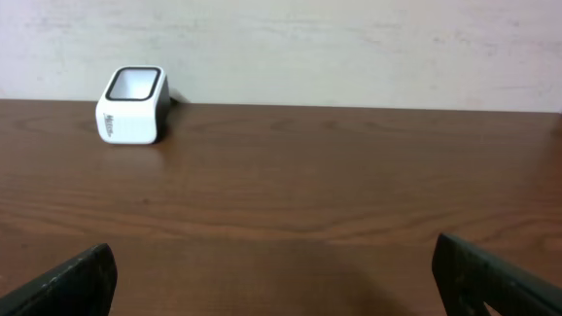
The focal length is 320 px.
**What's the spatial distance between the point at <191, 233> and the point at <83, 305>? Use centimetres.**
Estimated: 24.9 centimetres.

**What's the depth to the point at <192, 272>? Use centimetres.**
Approximately 28.5 centimetres.

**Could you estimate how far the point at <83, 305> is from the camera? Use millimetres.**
Roughly 81 millimetres.

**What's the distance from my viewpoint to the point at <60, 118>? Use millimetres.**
Approximately 534 millimetres.

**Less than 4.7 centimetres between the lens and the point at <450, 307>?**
nope

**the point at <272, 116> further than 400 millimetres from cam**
yep

